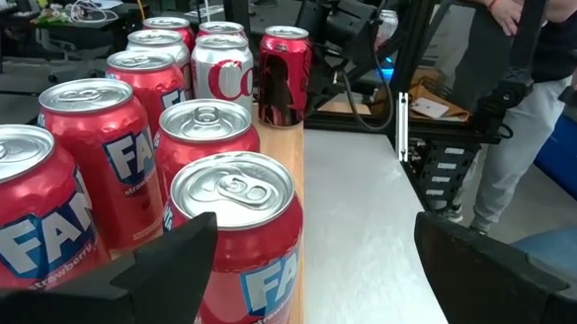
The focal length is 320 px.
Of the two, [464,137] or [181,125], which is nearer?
[181,125]

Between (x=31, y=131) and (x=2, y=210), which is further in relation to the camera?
(x=31, y=131)

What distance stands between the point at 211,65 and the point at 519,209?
7.866ft

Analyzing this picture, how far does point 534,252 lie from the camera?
1.987ft

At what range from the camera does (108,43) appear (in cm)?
295.9

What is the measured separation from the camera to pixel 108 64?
10.20 inches

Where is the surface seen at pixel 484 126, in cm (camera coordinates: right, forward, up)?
(47.9, 78.4, 8.5)

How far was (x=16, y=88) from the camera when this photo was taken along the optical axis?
2919 mm

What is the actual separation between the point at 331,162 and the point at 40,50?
398.4 centimetres

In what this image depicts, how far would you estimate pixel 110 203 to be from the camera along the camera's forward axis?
0.720 ft

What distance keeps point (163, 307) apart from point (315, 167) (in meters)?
0.576

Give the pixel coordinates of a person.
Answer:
(537, 111)

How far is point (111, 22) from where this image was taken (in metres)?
1.996

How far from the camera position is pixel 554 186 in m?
2.354

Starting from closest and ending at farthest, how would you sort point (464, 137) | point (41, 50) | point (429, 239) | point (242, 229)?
point (429, 239), point (242, 229), point (464, 137), point (41, 50)

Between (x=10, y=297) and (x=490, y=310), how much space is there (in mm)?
87

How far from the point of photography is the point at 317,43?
0.487 meters

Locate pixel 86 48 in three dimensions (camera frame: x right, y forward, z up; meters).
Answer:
(-1.929, 3.025, 1.079)
